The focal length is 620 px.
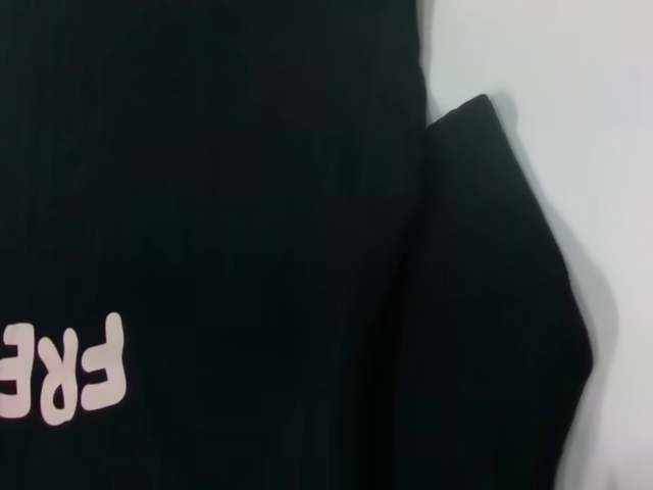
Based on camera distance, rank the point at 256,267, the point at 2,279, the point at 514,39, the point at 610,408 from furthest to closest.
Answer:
the point at 2,279 > the point at 256,267 > the point at 514,39 > the point at 610,408

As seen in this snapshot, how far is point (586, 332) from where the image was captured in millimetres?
201

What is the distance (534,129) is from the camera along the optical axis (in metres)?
0.228

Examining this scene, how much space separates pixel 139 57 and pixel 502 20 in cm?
22.5

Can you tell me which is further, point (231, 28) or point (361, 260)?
point (231, 28)

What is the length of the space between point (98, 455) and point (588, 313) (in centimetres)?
24.3

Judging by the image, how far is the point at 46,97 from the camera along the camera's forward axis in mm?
422

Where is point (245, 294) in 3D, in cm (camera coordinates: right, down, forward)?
(-4.0, 2.2, 28.4)

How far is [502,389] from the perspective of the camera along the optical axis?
21.0 centimetres

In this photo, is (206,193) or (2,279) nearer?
(206,193)

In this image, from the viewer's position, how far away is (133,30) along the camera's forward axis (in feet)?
1.266

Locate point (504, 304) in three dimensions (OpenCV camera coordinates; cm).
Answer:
(6.0, 2.0, 21.7)

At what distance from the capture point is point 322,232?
0.877 feet

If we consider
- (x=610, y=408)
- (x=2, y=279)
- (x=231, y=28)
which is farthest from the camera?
(x=2, y=279)

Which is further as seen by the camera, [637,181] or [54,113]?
[54,113]

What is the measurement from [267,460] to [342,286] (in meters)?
0.078

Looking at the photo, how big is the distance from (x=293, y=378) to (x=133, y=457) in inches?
3.95

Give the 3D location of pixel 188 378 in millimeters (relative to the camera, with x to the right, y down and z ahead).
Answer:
(-68, 62, 291)

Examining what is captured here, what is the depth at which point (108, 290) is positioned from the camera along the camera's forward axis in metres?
0.338

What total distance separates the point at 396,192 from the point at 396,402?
83 millimetres

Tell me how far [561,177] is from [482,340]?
0.209 ft

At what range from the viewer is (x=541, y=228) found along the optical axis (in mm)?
217

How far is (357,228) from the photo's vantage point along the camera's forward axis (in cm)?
25.7
